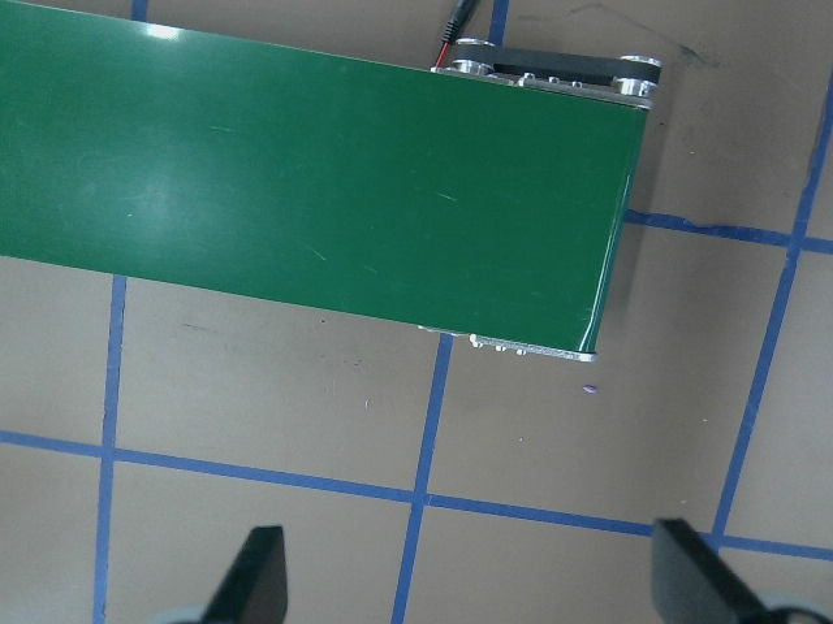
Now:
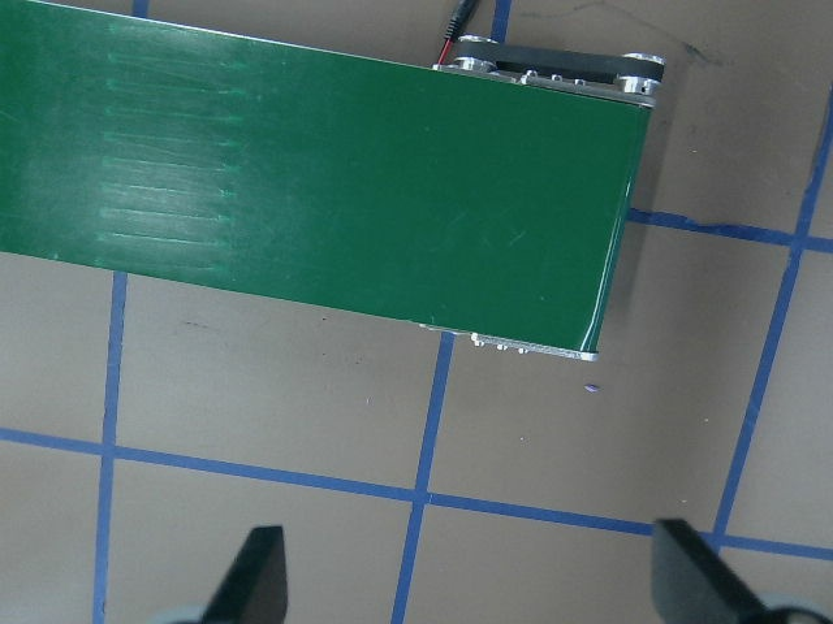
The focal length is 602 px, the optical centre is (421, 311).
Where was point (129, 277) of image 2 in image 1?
[128, 280]
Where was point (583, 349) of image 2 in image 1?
[582, 349]
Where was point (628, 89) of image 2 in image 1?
[624, 90]
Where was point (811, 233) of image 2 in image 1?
[808, 233]
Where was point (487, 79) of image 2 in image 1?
[485, 82]
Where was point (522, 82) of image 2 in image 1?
[520, 84]
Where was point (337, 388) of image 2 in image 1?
[336, 389]
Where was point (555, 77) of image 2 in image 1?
[552, 79]
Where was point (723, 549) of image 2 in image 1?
[722, 549]
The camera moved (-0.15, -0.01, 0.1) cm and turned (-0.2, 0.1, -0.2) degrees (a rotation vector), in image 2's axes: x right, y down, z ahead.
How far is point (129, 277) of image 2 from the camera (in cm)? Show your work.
In image 1: (128, 280)
Lens distortion: small
Without the rotation = (128, 280) rotated by (0.2, -0.1, 0.2) degrees = (127, 277)
Disparity in x = 127 - 129 = -2 px, too small to triangulate
Depth by eye ≈ 44.3 cm
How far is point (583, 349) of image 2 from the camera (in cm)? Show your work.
In image 1: (582, 349)
Lens distortion: small
Without the rotation = (582, 349) rotated by (0.2, -0.1, 0.2) degrees = (581, 347)
Disparity in x = 581 - 583 = -2 px, too small to triangulate
Depth by eye ≈ 37.3 cm
